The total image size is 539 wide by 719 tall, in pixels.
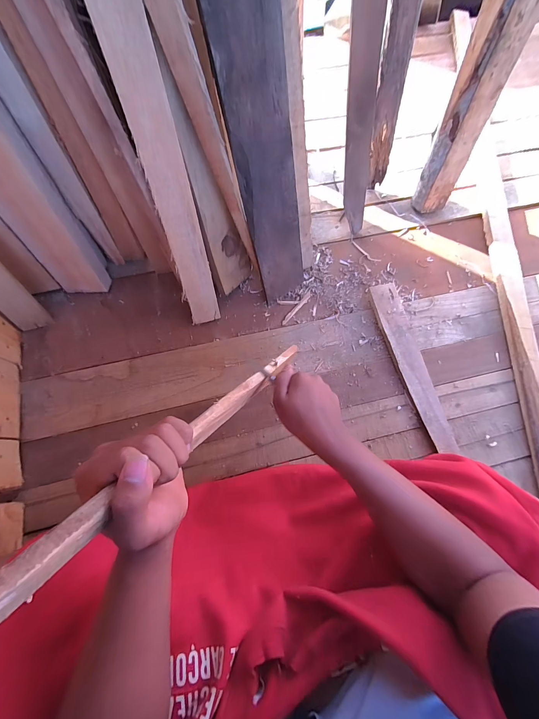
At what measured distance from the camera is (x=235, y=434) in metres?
0.542

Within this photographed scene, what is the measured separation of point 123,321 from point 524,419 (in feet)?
2.766

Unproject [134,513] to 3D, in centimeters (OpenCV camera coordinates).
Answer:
(-9.0, 10.4, 19.2)

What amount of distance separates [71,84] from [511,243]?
884mm

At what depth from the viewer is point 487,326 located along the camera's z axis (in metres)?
0.634

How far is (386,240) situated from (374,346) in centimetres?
29.8

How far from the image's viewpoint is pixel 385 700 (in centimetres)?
30.9

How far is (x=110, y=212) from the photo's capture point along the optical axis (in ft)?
1.859

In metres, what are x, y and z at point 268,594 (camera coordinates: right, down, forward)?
(0.000, 0.296, 0.350)

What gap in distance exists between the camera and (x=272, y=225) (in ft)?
1.707

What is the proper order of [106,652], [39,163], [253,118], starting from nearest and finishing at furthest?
[106,652], [253,118], [39,163]

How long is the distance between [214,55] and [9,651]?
0.660m

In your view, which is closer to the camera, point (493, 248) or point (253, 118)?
point (253, 118)

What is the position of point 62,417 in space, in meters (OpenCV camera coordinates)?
(-0.386, 0.111, 0.548)

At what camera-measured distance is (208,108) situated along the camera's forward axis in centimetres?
38.8

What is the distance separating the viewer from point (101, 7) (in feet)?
1.049

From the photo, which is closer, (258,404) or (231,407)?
(231,407)

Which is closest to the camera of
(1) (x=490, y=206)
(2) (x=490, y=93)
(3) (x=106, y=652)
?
(3) (x=106, y=652)

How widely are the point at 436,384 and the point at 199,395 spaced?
482 millimetres

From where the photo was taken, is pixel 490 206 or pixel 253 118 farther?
pixel 490 206

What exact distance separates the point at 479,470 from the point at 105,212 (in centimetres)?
77.5

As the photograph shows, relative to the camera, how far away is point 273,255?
1.845 feet

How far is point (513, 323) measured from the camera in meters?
0.613
